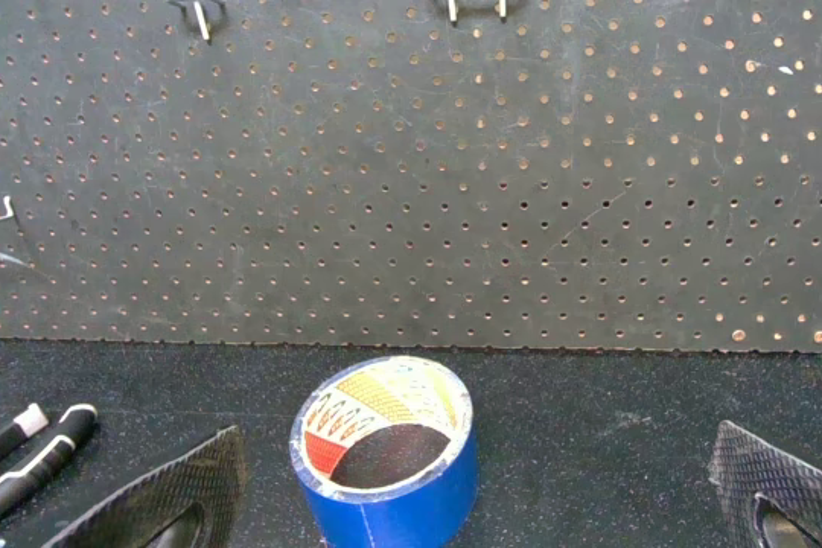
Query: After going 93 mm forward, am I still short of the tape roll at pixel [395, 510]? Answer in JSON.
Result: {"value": false}
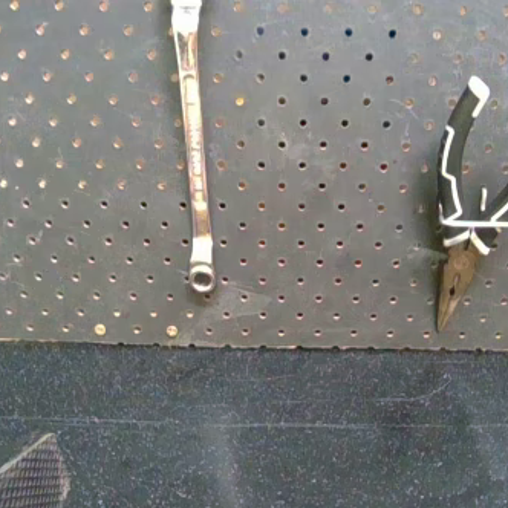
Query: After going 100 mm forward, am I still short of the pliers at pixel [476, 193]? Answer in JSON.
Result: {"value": true}
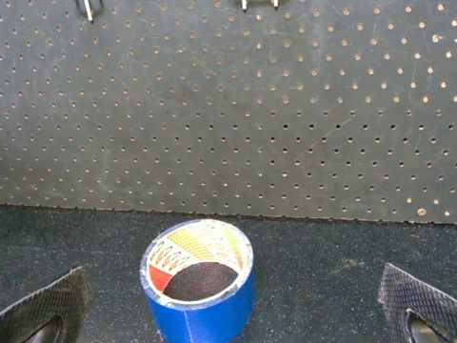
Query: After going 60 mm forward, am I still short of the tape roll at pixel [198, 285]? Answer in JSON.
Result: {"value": true}
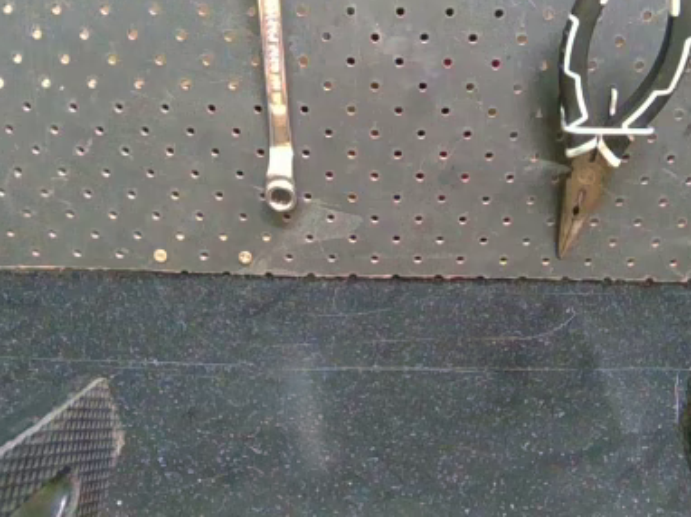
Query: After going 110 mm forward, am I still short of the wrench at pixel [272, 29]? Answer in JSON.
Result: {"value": true}
